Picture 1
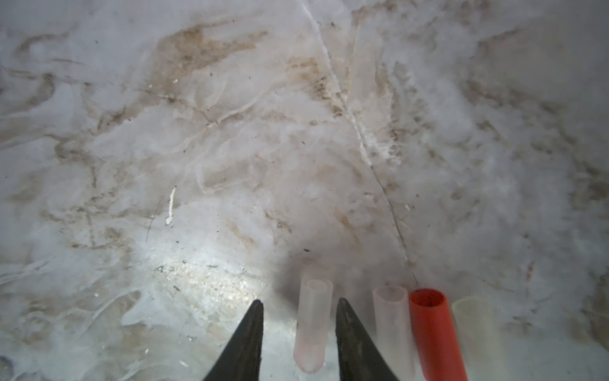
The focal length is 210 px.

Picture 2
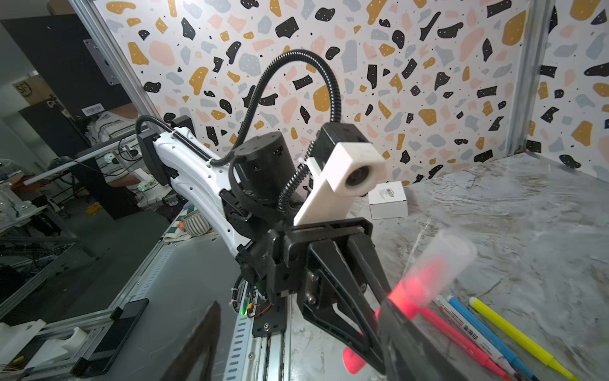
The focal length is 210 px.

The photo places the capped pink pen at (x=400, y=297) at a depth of 4.4 in.
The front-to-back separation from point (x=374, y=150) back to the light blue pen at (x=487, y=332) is 6.6 in.
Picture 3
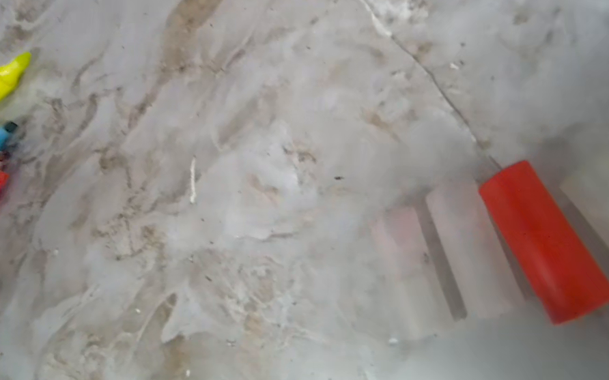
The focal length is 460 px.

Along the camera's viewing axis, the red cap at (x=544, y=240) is 4.5 in out.
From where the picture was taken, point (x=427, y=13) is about 5.9 in away.
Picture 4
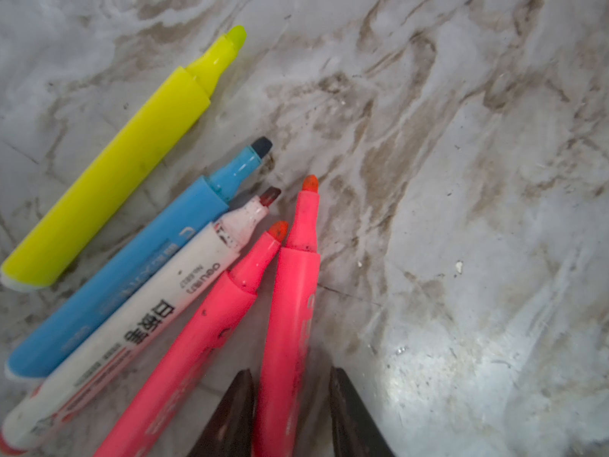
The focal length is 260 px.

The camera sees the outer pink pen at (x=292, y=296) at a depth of 3.3 in.
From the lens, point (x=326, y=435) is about 3.7 in away.
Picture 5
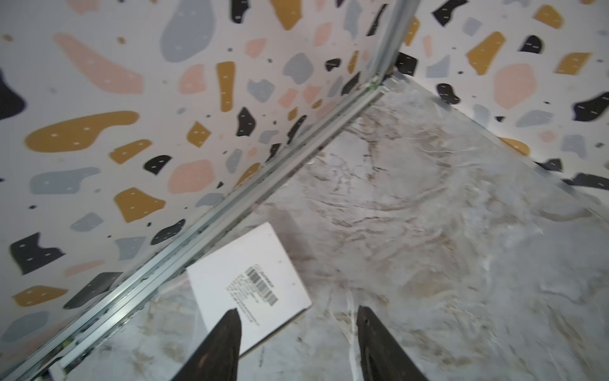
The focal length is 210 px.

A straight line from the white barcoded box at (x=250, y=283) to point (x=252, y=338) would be 1.7 in long.
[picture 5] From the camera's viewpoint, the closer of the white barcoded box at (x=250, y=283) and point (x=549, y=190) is the white barcoded box at (x=250, y=283).
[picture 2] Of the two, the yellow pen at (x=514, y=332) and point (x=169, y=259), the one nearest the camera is the yellow pen at (x=514, y=332).
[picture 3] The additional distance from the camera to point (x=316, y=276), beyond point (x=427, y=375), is 1.0 in.
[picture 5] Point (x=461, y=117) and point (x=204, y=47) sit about 16.2 in from each other.
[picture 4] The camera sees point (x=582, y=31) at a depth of 4.0 in.
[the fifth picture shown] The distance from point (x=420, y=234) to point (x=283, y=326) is 8.1 in.
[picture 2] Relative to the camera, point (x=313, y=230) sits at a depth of 7.0 in.
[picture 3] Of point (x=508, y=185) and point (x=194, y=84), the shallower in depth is point (x=508, y=185).
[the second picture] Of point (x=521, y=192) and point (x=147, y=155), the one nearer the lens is point (x=147, y=155).
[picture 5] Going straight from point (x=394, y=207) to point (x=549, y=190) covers 9.8 in.
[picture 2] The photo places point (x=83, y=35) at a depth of 23.3 in.
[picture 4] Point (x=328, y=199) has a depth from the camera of 3.9 in.
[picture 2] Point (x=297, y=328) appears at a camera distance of 16.4 in.
